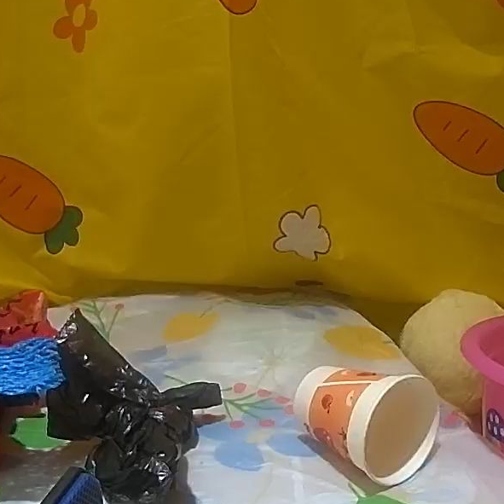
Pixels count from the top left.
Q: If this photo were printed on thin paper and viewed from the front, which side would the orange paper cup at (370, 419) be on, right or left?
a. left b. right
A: b. right
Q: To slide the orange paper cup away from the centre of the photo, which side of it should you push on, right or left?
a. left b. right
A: a. left
